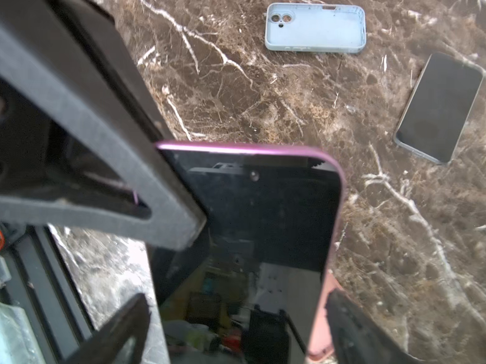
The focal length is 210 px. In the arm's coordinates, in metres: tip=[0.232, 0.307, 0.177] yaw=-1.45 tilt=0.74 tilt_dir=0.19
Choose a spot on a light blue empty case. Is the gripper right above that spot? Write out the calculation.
Light blue empty case: pixel (315, 28)
Spot straight below the gripper: (236, 303)
Error right in the picture ≈ 0.112 m
Error up in the picture ≈ 0.327 m
Picture right, in the arm's axes = (cos(yaw), sin(yaw)) = (cos(-1.45), sin(-1.45)) = (0.121, -0.993)
Picture up, in the arm's axes = (-sin(yaw), cos(yaw)) = (0.993, 0.121)
Move = error right × picture right + error up × picture up = 0.112 × (0.121, -0.993) + 0.327 × (0.993, 0.121) = (0.338, -0.072) m
Target = tip + move = (0.232, 0.307) + (0.338, -0.072) = (0.570, 0.235) m
Distance to move = √(0.338² + (-0.072)²) = 0.346 m
Lined up (within 0.02 m)? 0.346 ≥ 0.02, so no
